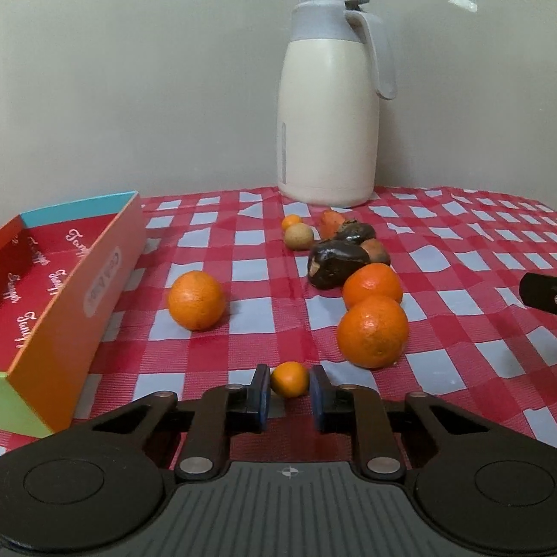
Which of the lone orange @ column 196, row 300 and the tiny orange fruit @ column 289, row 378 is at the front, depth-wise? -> The tiny orange fruit is closer.
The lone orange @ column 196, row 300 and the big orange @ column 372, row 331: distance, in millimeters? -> Somewhere around 107 mm.
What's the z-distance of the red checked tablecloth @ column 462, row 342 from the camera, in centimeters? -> Around 19.9 cm.
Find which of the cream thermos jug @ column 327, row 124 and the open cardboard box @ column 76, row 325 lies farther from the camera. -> That would be the cream thermos jug.
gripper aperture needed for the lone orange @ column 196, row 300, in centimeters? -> Close to 3.9 cm.
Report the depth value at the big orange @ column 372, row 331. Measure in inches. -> It's 6.4 in away.
